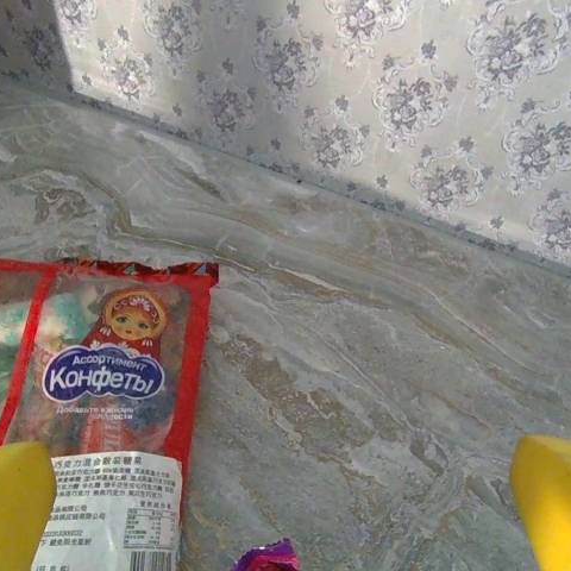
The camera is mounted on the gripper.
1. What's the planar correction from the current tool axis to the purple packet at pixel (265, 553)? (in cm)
0.7 cm to the left / 14.1 cm down
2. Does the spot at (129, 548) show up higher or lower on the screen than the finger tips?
lower
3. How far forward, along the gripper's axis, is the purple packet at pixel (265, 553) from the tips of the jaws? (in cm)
about 7.8 cm
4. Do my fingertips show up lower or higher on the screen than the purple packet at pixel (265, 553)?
higher
